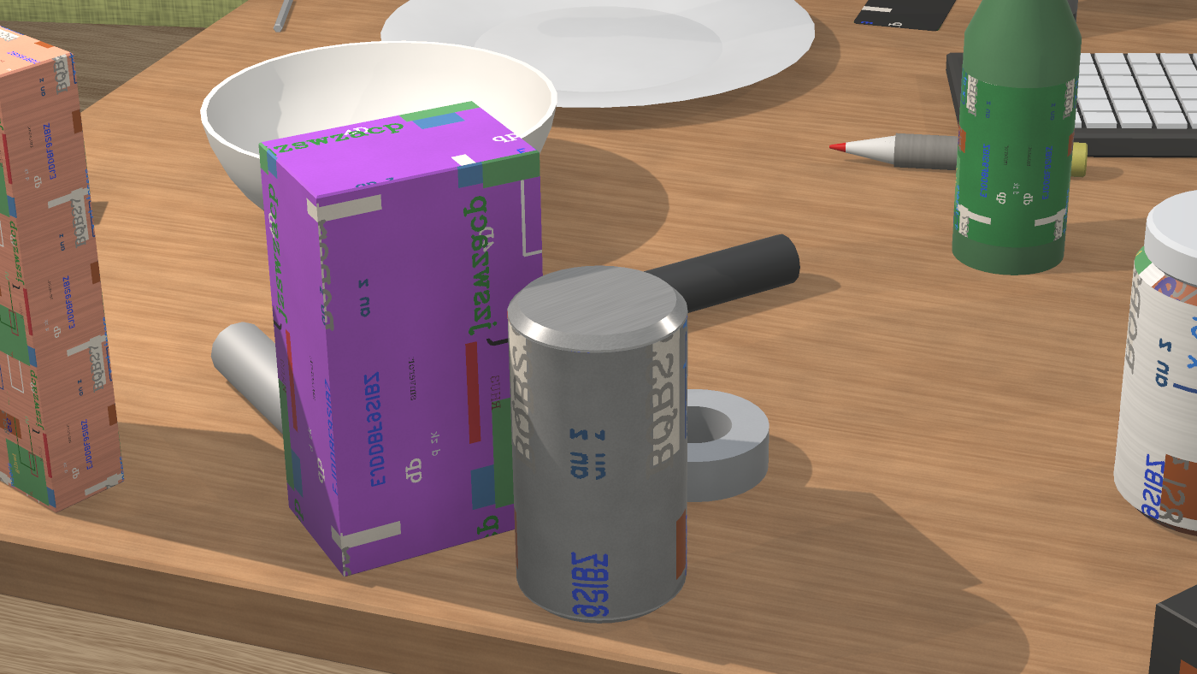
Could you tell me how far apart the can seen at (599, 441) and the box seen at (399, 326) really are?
Around 9.3 centimetres.
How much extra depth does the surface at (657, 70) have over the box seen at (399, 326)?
Around 52.1 centimetres.
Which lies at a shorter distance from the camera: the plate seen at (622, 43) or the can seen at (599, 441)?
The can.
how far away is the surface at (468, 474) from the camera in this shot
Around 93.7 centimetres.
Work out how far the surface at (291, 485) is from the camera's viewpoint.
Around 96.5 centimetres.
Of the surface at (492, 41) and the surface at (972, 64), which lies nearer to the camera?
The surface at (972, 64).
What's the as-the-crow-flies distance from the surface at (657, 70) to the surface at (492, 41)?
Around 11.4 centimetres.
